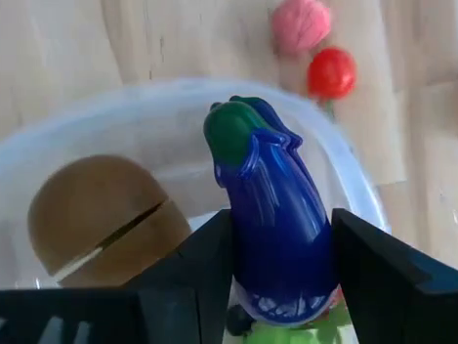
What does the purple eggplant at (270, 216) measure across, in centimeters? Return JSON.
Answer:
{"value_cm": 2.6}
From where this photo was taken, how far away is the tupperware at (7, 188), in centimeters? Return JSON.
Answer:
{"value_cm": 15.0}
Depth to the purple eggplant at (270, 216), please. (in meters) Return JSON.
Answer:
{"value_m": 0.088}
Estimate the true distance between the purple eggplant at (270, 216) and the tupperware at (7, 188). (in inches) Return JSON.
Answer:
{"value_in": 5.4}
